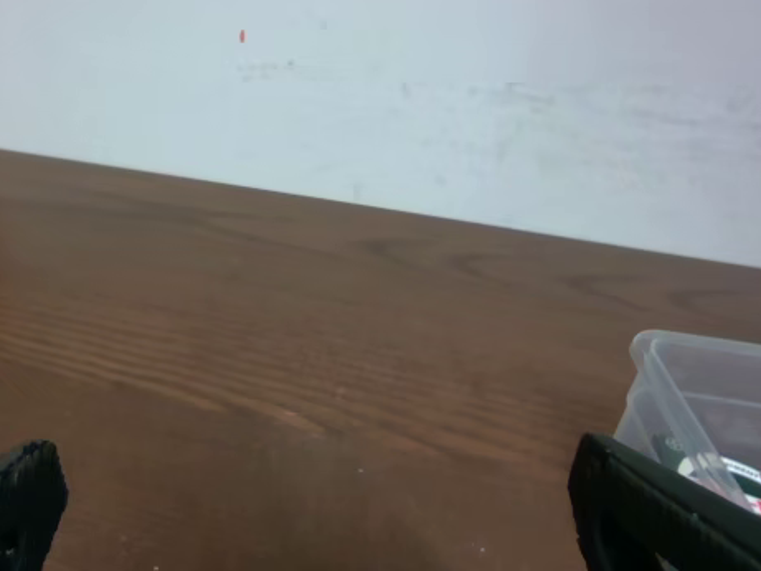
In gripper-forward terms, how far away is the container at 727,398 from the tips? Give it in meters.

Approximately 0.157 m

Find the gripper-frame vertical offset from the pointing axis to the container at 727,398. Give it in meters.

Down: 0.113 m

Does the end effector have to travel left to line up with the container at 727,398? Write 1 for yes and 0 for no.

0

